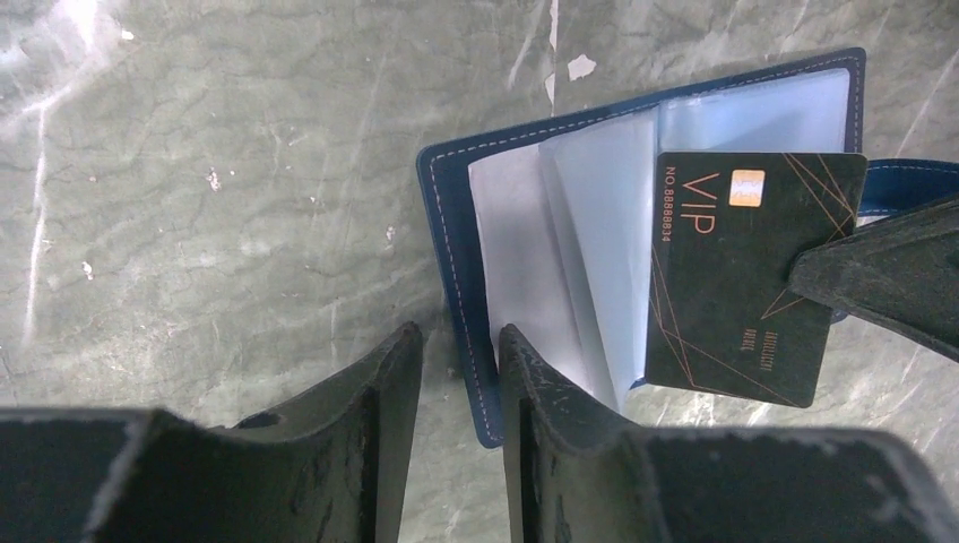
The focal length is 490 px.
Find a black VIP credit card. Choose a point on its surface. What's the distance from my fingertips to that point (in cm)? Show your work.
Where the fingertips would meet: at (458, 332), depth ~ 14.9 cm
Black VIP credit card: at (750, 206), depth ~ 14.5 cm
Forward = object depth - fingertip depth = 14.5 - 14.9 = -0.4 cm
Right of the fingertips ~ 8.8 cm
Down from the fingertips ~ -3.8 cm
Distance = sqrt(forward**2 + right**2 + down**2) = sqrt((-0.4)**2 + 8.8**2 + (-3.8)**2) = 9.6 cm
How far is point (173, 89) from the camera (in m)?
0.116
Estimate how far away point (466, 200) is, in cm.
14.3
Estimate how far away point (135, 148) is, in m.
0.117
